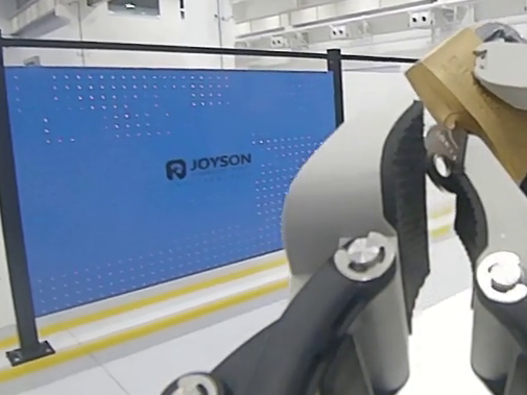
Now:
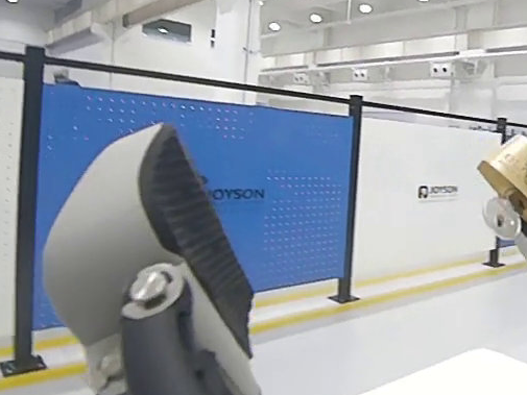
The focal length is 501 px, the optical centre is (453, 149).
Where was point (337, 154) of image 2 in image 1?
[320, 112]
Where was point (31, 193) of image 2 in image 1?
[10, 179]
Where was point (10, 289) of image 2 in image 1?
[6, 280]
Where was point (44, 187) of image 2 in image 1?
[20, 171]
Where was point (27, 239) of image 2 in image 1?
[14, 227]
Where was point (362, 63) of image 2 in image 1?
[339, 19]
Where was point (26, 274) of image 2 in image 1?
[19, 263]
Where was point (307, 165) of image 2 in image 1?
[291, 126]
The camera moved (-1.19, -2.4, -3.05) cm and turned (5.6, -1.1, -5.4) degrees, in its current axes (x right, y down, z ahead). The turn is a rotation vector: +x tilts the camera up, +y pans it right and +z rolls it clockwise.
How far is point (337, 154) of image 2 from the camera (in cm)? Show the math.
In image 1: (320, 112)
Lens distortion: small
With the camera's turn undone = (320, 112) rotated by (-5.6, 1.1, 5.4) degrees = (332, 149)
Parallax in x = 332 - 337 = -5 px, too small to triangulate
Depth by eye ~ 270.7 cm
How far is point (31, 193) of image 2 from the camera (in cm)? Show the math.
In image 1: (10, 179)
Lens distortion: too large to triangulate
Depth by eye ~ 169.8 cm
